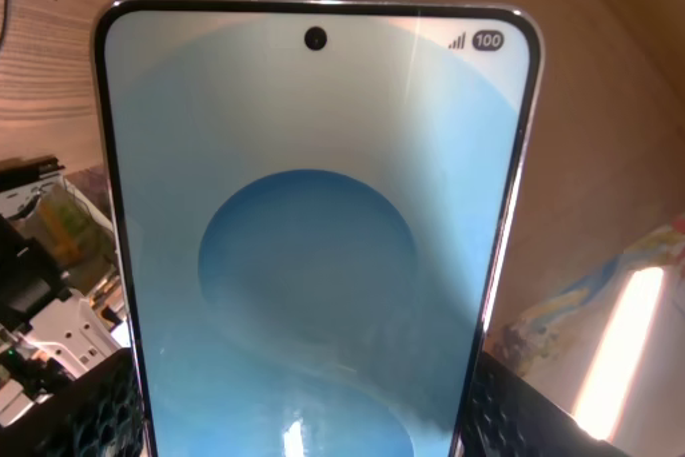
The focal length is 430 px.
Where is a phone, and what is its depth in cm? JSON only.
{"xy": [317, 120], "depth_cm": 7.2}
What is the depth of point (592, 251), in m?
0.833
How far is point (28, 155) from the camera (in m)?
0.519
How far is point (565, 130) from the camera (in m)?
0.781
